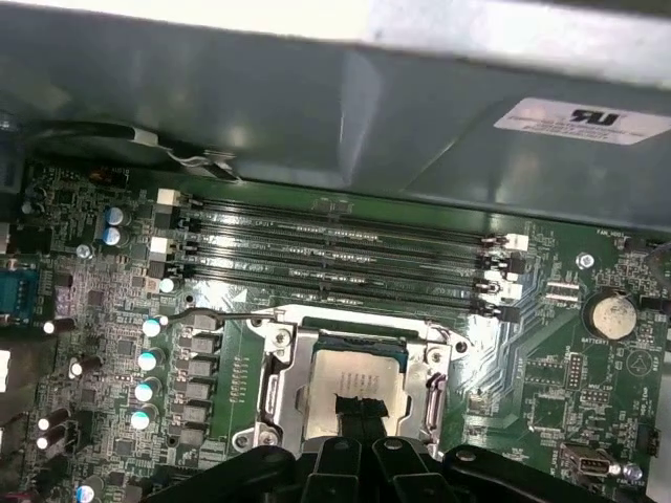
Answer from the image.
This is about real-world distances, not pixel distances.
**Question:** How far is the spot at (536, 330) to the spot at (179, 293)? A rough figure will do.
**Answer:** It comes to 7 in.

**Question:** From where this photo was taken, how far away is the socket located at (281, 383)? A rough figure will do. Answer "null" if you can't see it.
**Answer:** Somewhere near 7 in.

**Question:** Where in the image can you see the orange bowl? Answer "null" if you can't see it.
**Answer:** null

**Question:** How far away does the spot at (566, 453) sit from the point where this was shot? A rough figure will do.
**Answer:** Looks like 8 in.

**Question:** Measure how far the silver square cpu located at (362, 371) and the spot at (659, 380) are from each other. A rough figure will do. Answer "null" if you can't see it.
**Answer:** It comes to 6 in.

